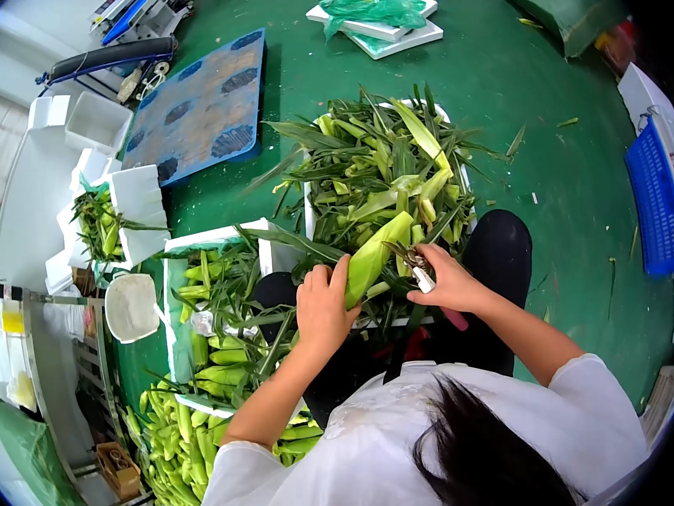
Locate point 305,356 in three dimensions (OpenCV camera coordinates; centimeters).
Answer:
(-4.4, 15.6, 36.6)

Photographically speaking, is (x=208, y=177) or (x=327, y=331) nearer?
(x=327, y=331)

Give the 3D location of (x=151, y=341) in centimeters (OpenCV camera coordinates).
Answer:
(-107.3, 53.2, 116.9)

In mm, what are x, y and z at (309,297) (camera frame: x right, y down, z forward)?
(-42, 69, 395)

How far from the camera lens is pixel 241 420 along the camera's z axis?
333mm

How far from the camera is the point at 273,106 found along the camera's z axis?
3.728ft

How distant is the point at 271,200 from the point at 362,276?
2.553ft

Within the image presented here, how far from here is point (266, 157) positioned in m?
1.093

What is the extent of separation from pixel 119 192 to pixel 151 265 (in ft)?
1.954

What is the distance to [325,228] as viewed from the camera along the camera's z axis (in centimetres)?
58.3

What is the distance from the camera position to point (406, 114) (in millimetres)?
570

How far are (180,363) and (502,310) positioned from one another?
98.1 centimetres

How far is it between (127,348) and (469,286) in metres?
1.940

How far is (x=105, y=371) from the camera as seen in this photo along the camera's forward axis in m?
1.093

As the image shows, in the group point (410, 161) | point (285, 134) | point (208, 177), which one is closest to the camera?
point (410, 161)

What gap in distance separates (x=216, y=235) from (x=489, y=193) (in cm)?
98.7

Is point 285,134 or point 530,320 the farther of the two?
point 285,134

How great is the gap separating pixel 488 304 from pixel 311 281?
278 millimetres

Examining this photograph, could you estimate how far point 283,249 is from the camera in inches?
31.84

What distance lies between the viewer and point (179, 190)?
4.086 feet

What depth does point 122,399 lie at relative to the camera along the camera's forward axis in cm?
126.8

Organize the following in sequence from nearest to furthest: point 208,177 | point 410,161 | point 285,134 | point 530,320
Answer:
point 530,320, point 410,161, point 285,134, point 208,177
